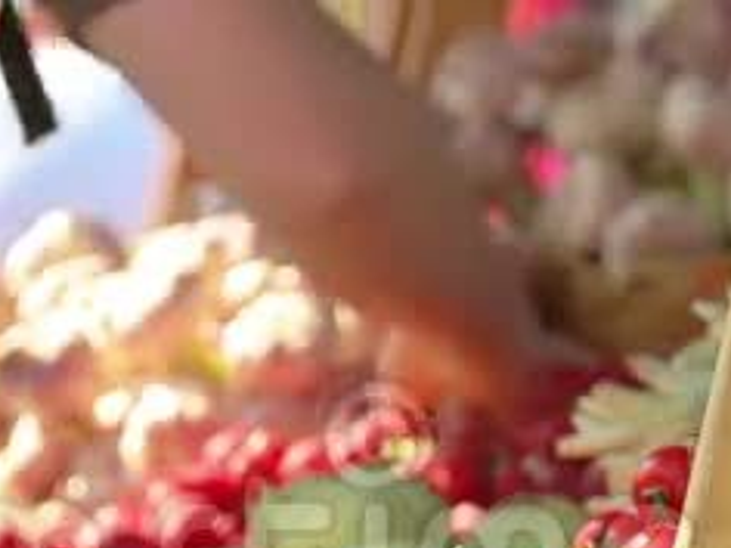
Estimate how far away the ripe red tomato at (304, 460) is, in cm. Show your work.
Edges: (275, 470), (329, 456)
True size ≈ 2.5 cm
Apparent size = √((329 − 275)² + (470 − 456)²) = 56 px
Focal length ≈ 7990 px
Depth = focal length × true size ÷ apparent size = 7990 × 2.5 ÷ 56 = 356.7 cm
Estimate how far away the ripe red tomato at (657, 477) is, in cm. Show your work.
Edges: (680, 443), (668, 509)
True size ≈ 2.2 cm
Apparent size = √((680 − 668)² + (509 − 443)²) = 67 px
Depth = focal length × true size ÷ apparent size = 7990 × 2.2 ÷ 67 = 262.4 cm
